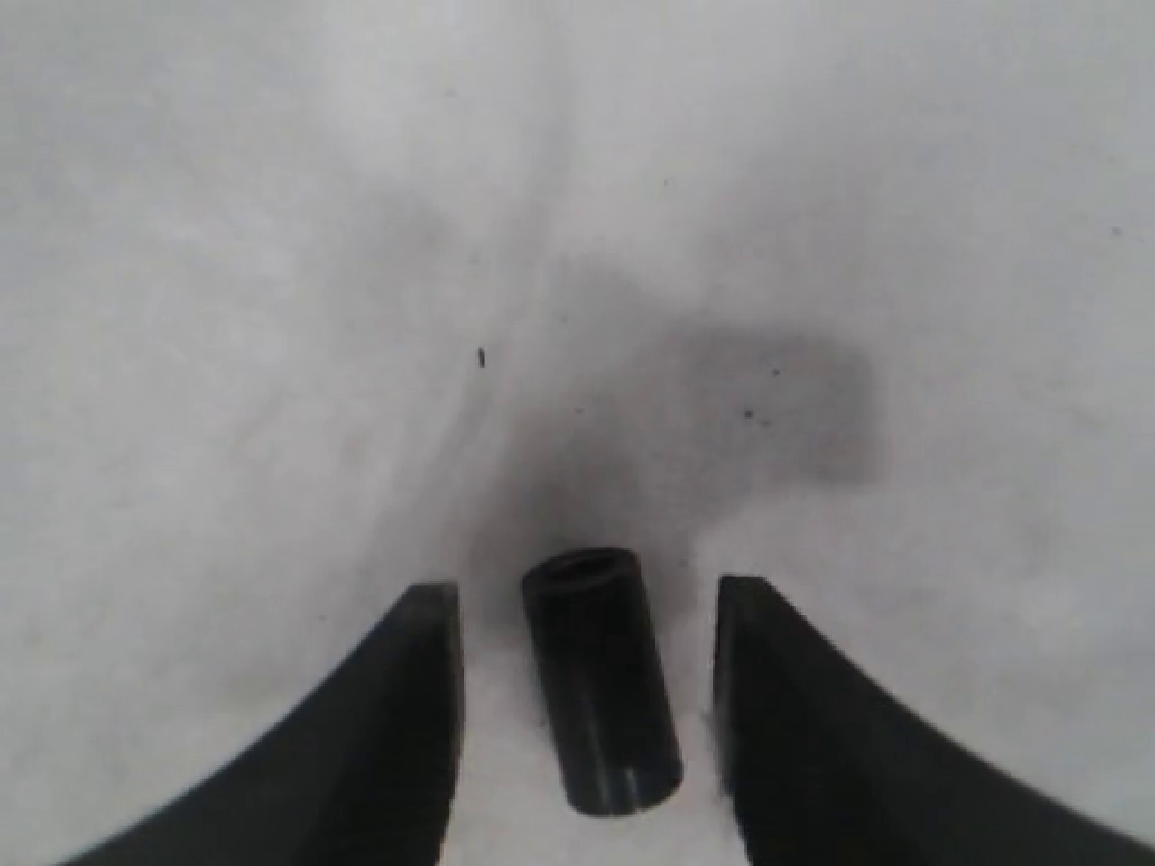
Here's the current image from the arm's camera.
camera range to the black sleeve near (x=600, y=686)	12.2 cm
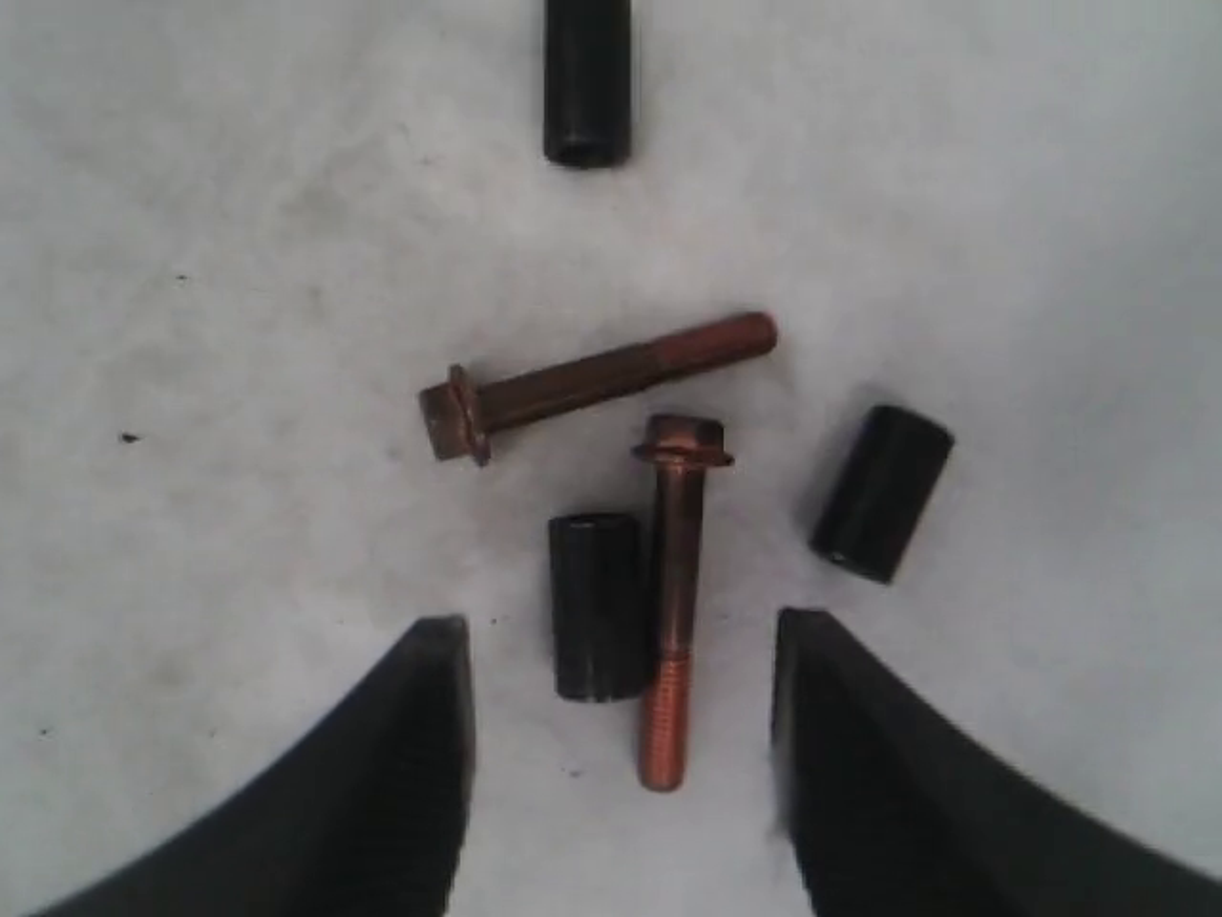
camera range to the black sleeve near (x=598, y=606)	18.9 cm
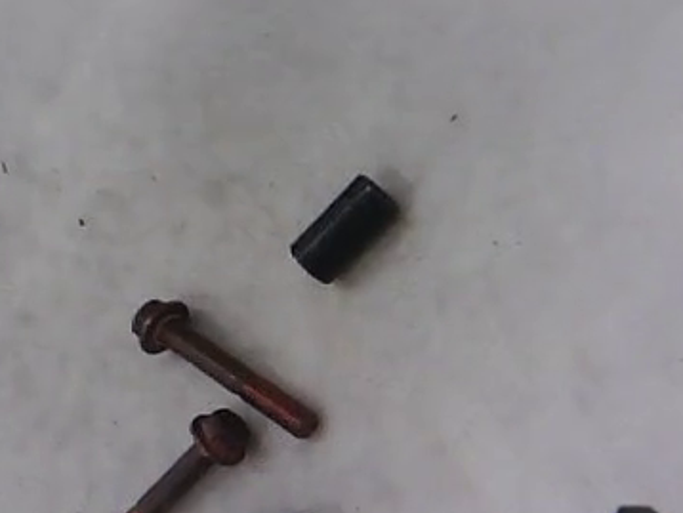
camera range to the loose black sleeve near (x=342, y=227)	28.6 cm
